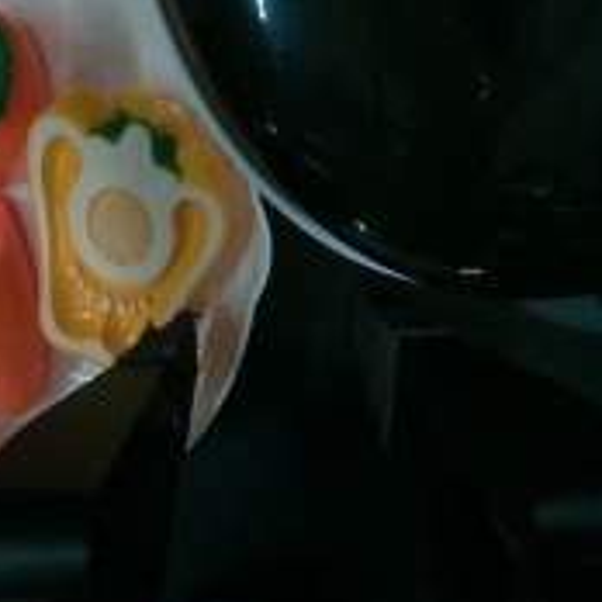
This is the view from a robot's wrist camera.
nearer the camera? the yellow pepper slice at 126,226 or the surface at 29,444

surface at 29,444

From where this photo was taken, how far away is the surface at 582,506? In inches, please.

3.0

Quick one: depth of the surface at 102,423? In inches, please.

3.4

What's the depth of the surface at 468,461 in this frame? In inches, please.

3.6

Would the surface at 50,593 be more than 6 in from the camera in this shot? Yes or no?

no

Say which is nearer to the lens: the surface at 119,67 or the surface at 22,562.

surface at 22,562

